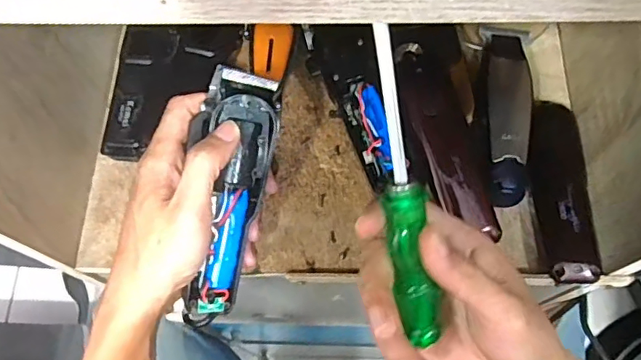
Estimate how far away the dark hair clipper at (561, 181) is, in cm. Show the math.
Edge pixels: (545, 101), (573, 282)
Real span ≈ 13.5 cm
Apparent span = √((573 − 545)² + (282 − 101)²) = 183 px
Focal length ≈ 540 px
Distance = focal length × real span ÷ apparent span = 540 × 13.5 ÷ 183 = 39.8 cm
